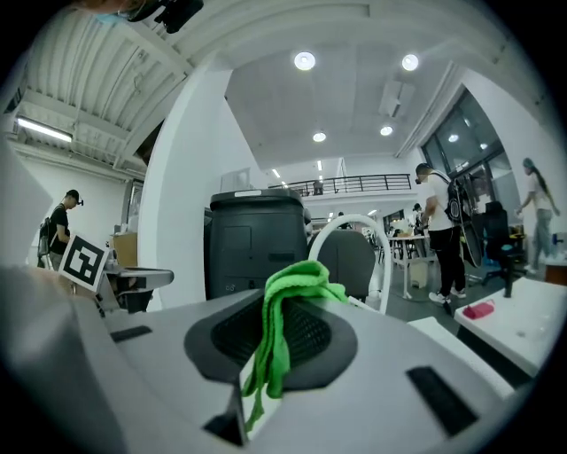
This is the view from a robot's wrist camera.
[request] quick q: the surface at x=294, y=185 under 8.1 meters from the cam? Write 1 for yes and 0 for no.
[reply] 1
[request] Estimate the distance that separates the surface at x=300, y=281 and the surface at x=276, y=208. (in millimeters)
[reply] 567
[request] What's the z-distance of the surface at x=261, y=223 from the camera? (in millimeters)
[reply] 634
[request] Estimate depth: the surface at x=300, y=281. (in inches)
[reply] 3.4
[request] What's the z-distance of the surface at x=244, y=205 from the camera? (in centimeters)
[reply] 65.1
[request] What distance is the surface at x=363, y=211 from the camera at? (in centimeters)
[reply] 530.0
